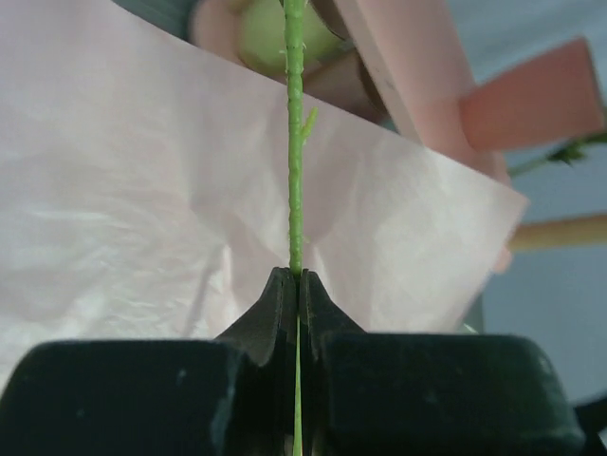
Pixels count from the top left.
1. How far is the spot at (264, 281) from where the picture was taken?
It's 37.0 centimeters away.
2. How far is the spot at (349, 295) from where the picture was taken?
It's 34.8 centimeters away.
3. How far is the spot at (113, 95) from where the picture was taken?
It's 32.2 centimeters away.
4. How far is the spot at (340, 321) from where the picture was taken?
It's 9.0 centimeters away.
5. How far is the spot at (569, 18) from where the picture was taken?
It's 56.8 centimeters away.
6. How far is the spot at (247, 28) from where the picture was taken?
It's 36.7 centimeters away.
